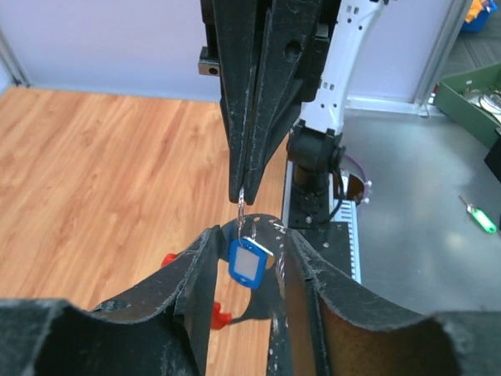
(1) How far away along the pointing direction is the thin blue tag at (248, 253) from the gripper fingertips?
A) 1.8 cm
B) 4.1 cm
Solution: A
